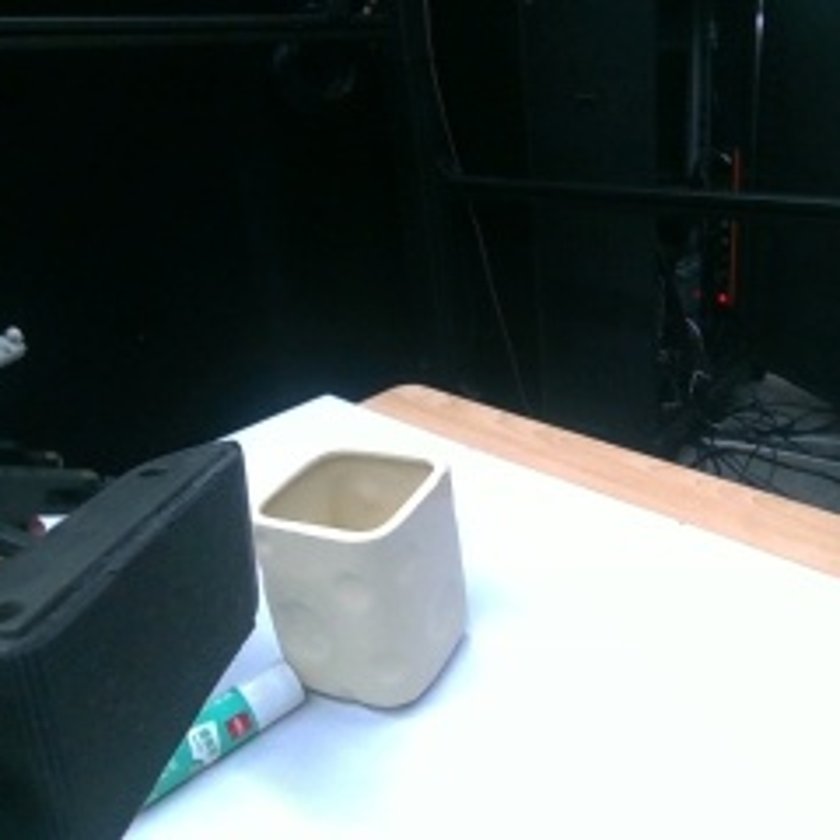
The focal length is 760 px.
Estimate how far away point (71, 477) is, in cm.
33.6
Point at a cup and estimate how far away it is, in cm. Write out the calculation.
Pixel: (393, 638)
Endpoints: (345, 454), (378, 704)
Apparent size = sqrt((378 - 345)^2 + (704 - 454)^2) = 252 px
Real size ≈ 12.9 cm
Distance = focal length * real size / apparent size = 760 * 12.9 / 252 = 38.9 cm
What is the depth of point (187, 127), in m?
1.314
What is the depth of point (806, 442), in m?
2.050
